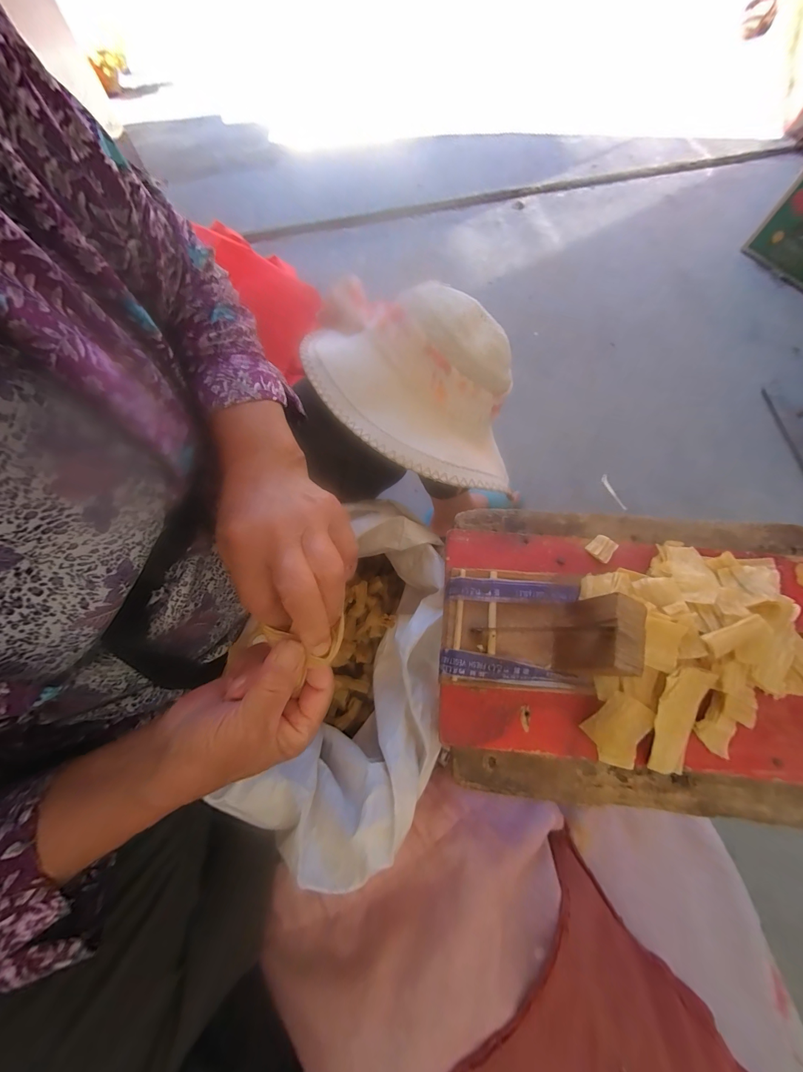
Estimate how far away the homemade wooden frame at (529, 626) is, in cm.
23.0
